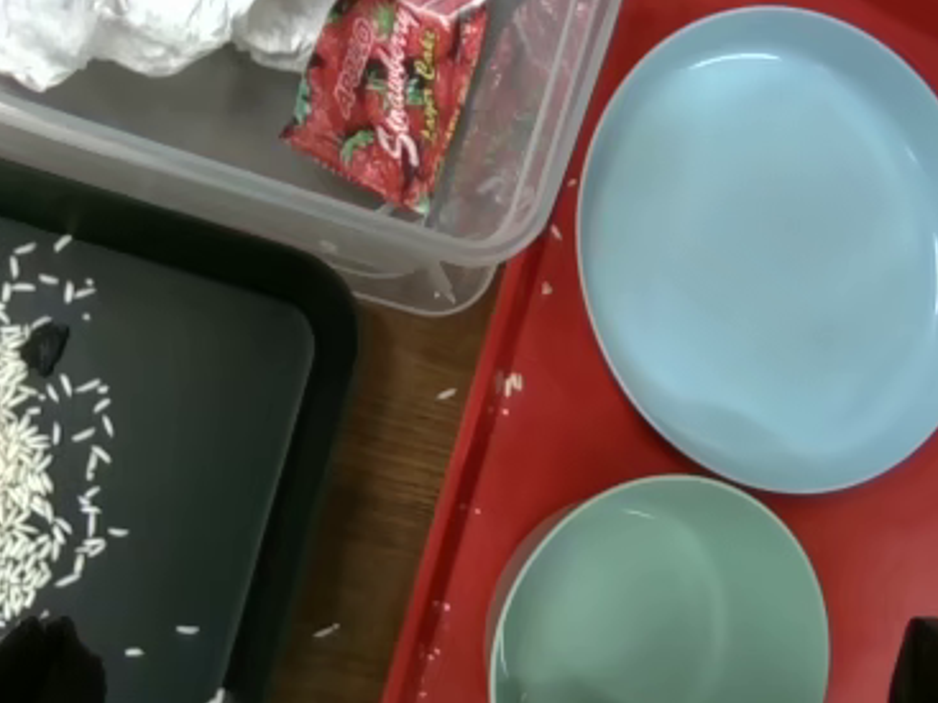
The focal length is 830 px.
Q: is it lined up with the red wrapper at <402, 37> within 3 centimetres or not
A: No.
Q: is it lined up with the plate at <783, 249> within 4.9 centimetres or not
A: No.
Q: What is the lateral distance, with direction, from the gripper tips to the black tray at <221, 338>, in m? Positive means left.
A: 0.090
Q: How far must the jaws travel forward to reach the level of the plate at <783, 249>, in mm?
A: 248
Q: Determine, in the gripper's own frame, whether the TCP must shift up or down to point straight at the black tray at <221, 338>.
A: down
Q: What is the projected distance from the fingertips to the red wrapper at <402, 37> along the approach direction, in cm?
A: 22.4
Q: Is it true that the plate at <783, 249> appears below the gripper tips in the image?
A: No.
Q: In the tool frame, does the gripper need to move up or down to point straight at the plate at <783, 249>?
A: down
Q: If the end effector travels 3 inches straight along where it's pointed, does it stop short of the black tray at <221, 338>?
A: Yes.
